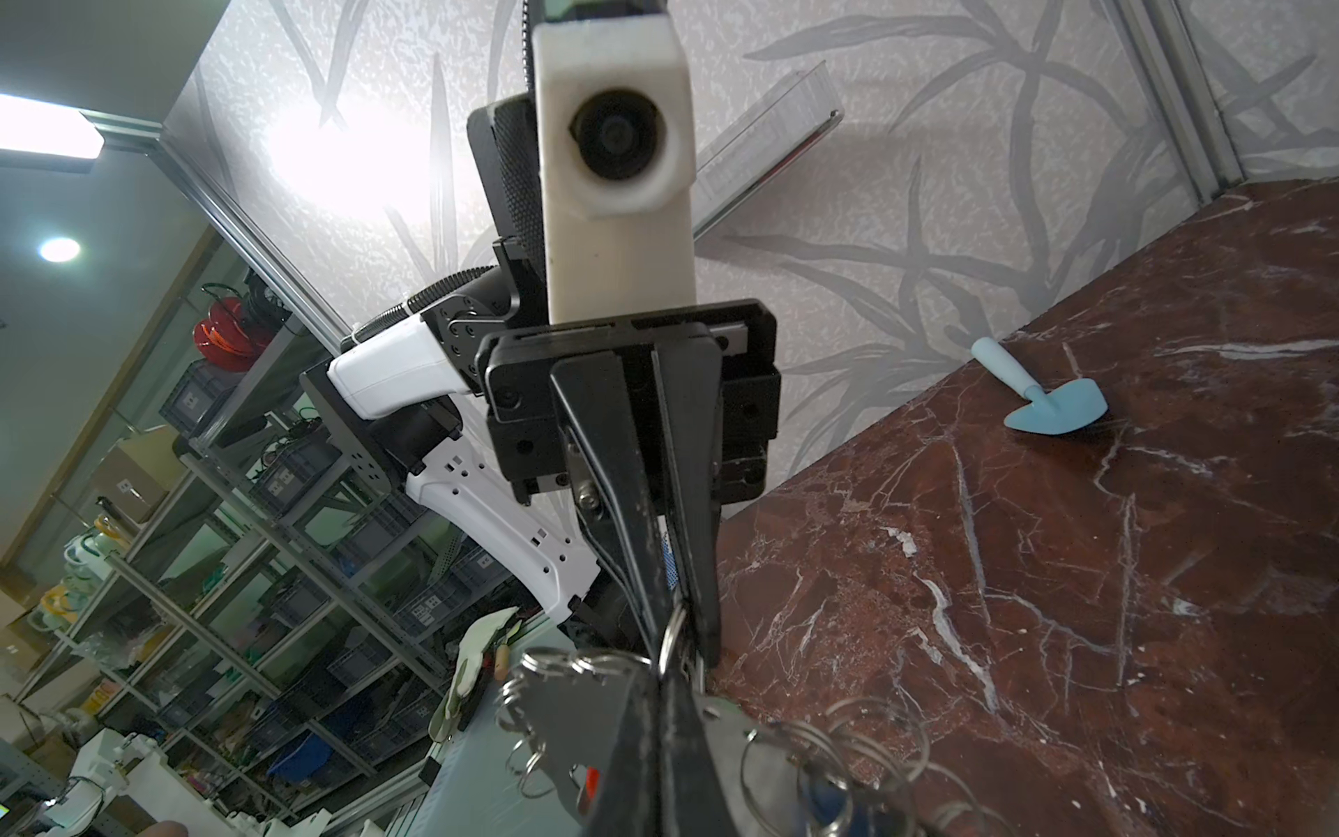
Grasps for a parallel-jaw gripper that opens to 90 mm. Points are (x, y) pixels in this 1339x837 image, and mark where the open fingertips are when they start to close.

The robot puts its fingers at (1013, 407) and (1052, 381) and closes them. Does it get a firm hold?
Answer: Yes

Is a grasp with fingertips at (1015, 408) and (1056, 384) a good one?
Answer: Yes

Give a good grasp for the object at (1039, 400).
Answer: [[992, 401], [1044, 361]]

